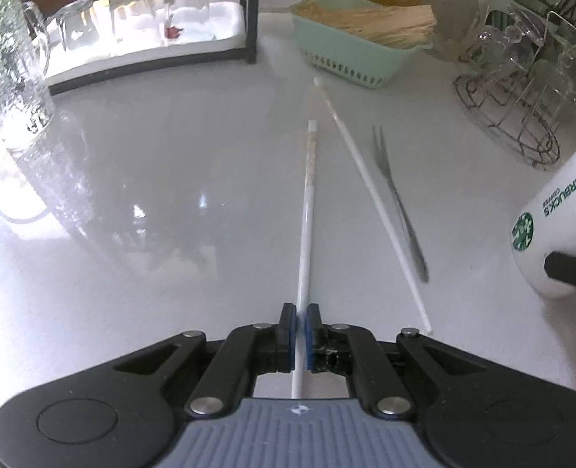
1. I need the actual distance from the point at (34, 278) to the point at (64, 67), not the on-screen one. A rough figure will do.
about 27 centimeters
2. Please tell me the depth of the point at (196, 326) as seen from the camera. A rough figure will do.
about 17 centimeters
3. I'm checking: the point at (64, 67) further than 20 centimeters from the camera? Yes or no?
yes
